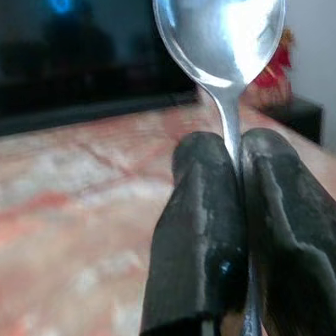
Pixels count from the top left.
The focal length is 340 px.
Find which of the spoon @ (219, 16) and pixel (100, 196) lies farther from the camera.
Pixel (100, 196).
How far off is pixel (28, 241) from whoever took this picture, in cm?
40.2 cm.
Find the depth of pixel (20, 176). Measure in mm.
575 mm.
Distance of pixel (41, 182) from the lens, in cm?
54.3 cm.
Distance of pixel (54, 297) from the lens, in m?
0.316 m.
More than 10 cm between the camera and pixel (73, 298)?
Yes.
